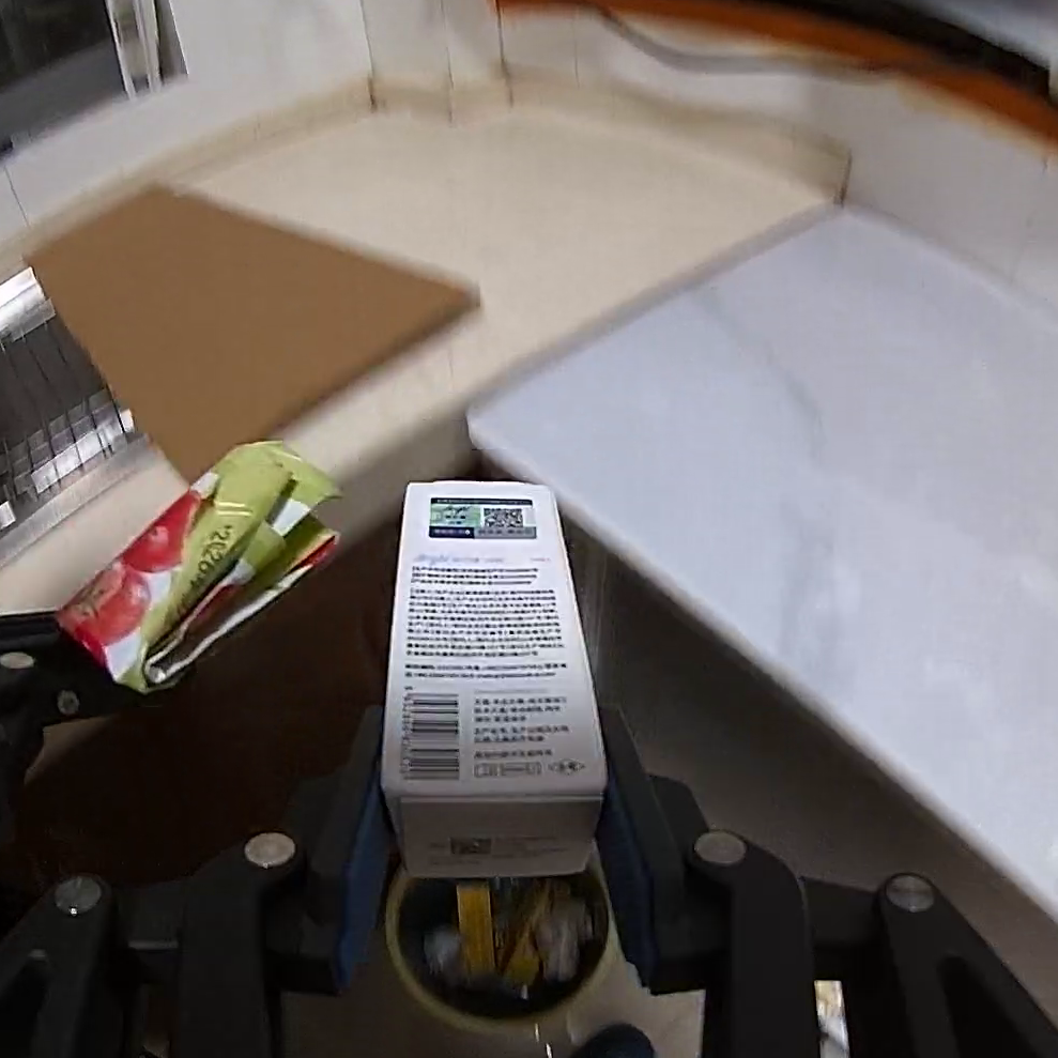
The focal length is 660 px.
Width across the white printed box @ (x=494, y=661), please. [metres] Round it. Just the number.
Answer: 0.04
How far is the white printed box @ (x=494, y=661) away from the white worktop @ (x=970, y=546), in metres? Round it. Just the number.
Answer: 0.21
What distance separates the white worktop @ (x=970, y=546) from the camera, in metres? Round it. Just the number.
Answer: 0.21
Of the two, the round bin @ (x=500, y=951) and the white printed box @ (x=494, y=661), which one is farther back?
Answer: round bin
